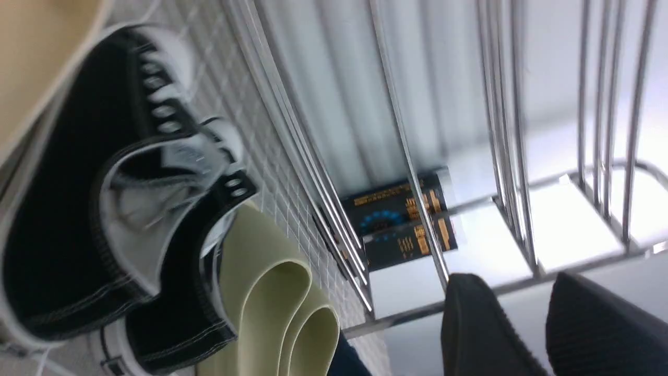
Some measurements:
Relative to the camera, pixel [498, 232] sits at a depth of 1190 mm.
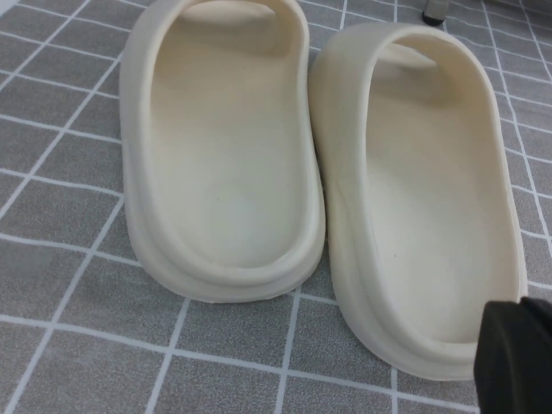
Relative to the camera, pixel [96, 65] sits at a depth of 352 mm.
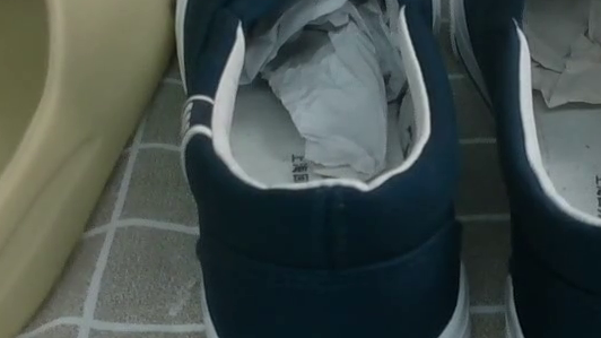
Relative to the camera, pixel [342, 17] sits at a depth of 309 mm.
